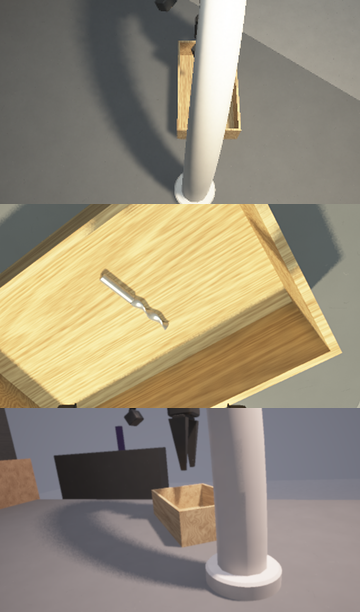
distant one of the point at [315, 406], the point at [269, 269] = the point at [315, 406]
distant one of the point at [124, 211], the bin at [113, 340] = the bin at [113, 340]
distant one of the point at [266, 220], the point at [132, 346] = the point at [132, 346]
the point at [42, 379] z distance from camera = 10.7 inches
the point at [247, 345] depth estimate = 9.7 inches
